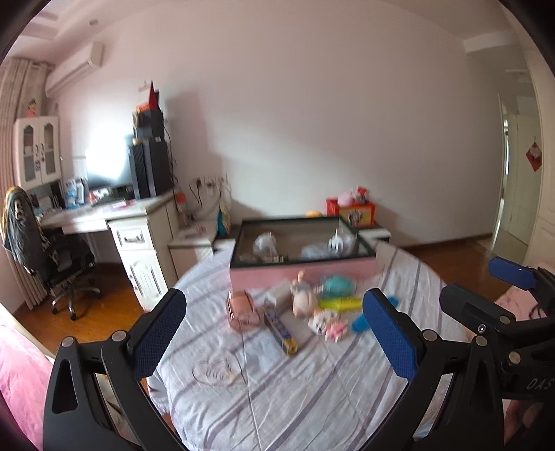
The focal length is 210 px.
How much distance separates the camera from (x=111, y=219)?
3.266ft

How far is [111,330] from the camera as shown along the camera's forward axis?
1.020 meters

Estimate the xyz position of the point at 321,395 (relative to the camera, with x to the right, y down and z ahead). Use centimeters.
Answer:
(5.7, 19.2, 18.5)

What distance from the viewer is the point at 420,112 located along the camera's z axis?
137.1cm

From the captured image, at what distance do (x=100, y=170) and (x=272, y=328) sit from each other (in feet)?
5.827

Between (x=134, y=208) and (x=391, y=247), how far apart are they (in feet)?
4.014

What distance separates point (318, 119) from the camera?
4.592ft

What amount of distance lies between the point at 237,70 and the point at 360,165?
119.1cm

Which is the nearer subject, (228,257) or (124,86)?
(228,257)

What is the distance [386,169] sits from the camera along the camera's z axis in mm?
1548

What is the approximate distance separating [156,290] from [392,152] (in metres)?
2.049

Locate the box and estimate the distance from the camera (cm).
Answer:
(302,274), 38.3 cm

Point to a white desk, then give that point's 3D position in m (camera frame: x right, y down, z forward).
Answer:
(139, 222), at (-0.733, -0.032, 1.014)

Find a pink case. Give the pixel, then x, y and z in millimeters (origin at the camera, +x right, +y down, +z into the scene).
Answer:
(243, 309), at (-43, 118, 295)

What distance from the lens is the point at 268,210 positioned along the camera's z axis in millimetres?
1612

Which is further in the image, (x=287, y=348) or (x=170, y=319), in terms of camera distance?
(x=287, y=348)

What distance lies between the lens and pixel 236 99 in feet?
4.327

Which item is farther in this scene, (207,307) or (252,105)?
(252,105)

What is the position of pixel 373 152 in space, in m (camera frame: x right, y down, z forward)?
(0.807, -0.603, 1.498)

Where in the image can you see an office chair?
(59,264)

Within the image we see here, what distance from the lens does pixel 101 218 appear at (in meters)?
0.986
